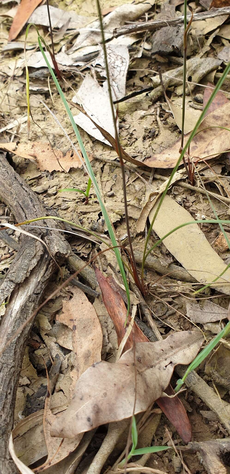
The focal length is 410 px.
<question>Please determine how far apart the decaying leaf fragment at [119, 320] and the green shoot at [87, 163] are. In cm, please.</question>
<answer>11.1</answer>
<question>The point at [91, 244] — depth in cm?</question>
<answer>32.5</answer>
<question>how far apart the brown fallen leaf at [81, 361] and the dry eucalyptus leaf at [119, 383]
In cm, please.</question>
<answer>4.3</answer>
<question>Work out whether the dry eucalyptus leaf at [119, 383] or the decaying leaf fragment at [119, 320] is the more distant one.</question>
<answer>decaying leaf fragment</answer>
